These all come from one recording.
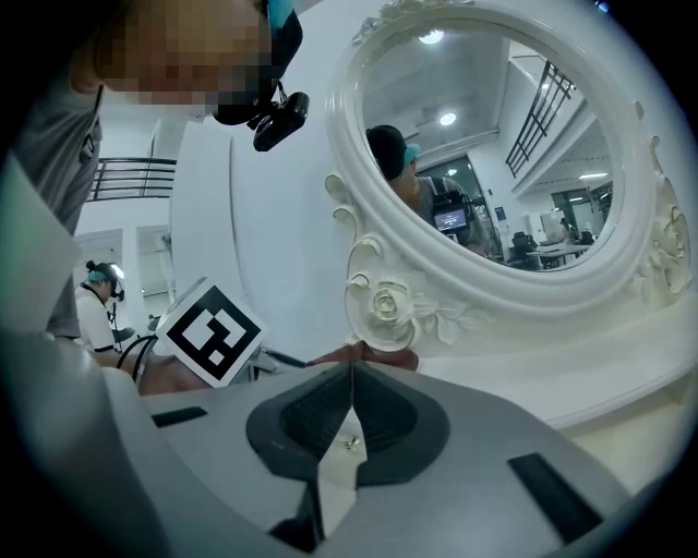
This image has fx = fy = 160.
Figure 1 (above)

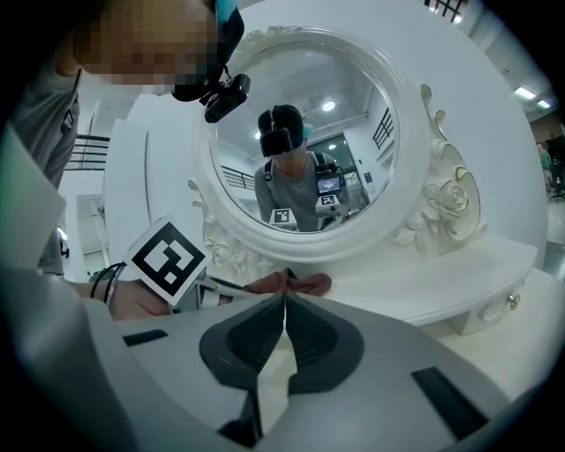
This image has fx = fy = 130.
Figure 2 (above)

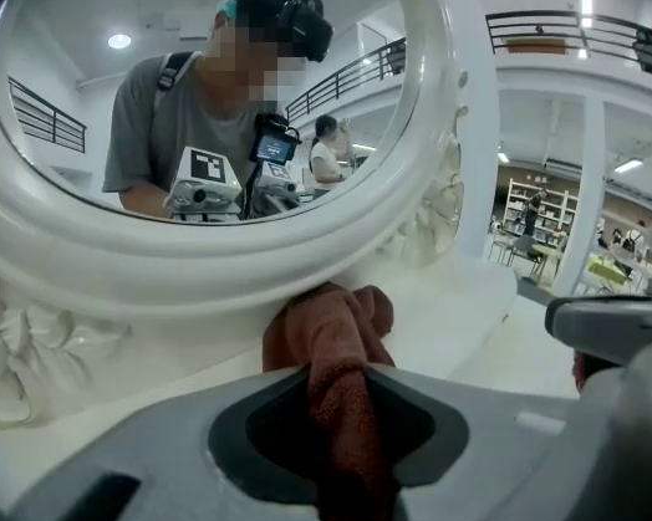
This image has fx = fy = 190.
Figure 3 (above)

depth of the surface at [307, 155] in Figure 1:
33 cm
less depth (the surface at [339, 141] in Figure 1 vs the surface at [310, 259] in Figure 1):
the surface at [339, 141] in Figure 1
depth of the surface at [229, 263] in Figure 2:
30 cm
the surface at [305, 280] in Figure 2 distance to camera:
23 cm
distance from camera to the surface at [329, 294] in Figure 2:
21 cm
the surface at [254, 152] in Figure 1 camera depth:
45 cm
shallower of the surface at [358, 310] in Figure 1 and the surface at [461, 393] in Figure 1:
the surface at [461, 393] in Figure 1
